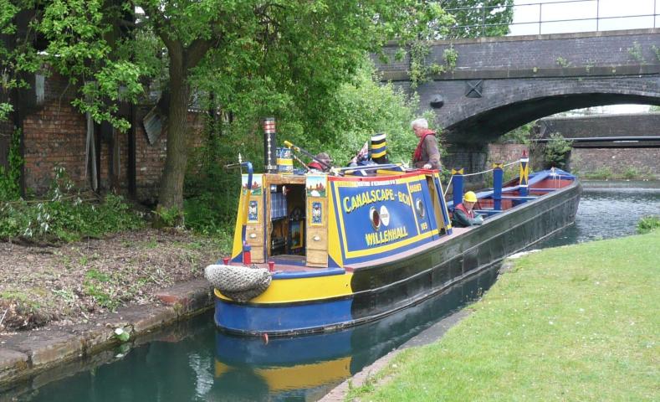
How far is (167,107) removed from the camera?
1299cm

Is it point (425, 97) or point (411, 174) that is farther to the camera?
point (425, 97)

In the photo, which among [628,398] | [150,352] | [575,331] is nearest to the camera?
[628,398]

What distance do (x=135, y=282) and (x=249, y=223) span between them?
61.0 inches

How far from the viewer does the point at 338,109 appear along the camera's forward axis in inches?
487

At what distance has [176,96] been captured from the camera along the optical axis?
11016 mm

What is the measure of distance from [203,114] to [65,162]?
2942 millimetres

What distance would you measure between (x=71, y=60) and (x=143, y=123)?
3.11 meters

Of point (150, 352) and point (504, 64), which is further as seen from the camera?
point (504, 64)

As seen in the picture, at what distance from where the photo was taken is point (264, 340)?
7.62 m

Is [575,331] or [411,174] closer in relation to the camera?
[575,331]

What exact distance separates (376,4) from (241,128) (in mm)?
3692

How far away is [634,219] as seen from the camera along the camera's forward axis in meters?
19.9

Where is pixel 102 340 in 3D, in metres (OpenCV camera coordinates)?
(-2.30, 1.41, 7.04)

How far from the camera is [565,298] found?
7367 millimetres

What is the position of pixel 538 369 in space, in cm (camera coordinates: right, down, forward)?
(150, 121, 500)

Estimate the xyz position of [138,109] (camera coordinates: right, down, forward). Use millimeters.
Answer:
(-3477, -1662, 12633)

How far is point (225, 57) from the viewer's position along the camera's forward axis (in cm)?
1072

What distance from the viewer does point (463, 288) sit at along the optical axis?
10453mm

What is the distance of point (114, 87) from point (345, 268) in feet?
11.9

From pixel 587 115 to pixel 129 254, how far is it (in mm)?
27646

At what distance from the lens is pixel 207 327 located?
8328mm

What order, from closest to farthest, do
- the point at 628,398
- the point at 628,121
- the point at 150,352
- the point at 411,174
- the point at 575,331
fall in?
1. the point at 628,398
2. the point at 575,331
3. the point at 150,352
4. the point at 411,174
5. the point at 628,121
